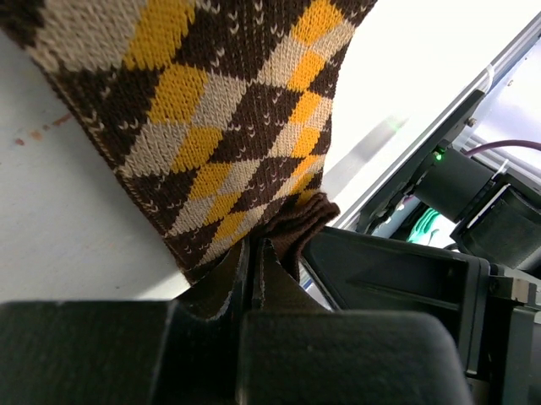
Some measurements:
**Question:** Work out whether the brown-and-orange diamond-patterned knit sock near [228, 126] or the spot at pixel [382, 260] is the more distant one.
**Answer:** spot at pixel [382, 260]

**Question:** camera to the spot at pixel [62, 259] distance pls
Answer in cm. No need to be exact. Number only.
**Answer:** 8

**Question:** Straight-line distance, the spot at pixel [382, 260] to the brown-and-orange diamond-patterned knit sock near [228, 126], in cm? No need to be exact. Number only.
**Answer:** 11

